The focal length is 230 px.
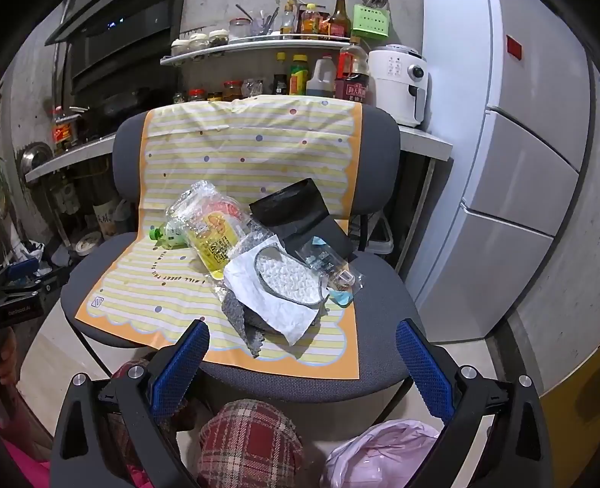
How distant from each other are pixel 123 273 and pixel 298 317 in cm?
43.6

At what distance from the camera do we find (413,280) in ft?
2.534

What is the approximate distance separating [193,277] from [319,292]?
257mm

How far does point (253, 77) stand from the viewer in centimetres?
78.3

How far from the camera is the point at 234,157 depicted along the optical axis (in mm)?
499

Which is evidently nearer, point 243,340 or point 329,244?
point 243,340

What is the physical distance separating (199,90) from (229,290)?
928 mm

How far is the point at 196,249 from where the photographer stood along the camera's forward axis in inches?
16.05

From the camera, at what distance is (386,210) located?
0.998 m

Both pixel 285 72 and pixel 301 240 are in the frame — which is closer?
pixel 301 240

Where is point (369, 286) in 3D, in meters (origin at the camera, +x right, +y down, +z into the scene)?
(0.142, 0.086, 0.459)

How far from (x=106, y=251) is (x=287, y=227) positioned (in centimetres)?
52.9

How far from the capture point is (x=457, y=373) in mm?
60

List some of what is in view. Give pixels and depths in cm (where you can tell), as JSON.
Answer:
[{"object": "striped mat", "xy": [238, 150], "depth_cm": 49.4}, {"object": "black bag", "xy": [296, 211], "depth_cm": 51.8}, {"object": "pink bag", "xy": [379, 450]}, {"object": "yellow wrapper", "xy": [214, 241], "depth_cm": 42.0}]

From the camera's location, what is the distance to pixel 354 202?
21.39 inches

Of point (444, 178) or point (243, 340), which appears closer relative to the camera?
point (243, 340)

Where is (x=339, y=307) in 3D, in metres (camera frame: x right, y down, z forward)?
(0.073, 0.115, 0.413)

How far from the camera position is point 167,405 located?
59mm
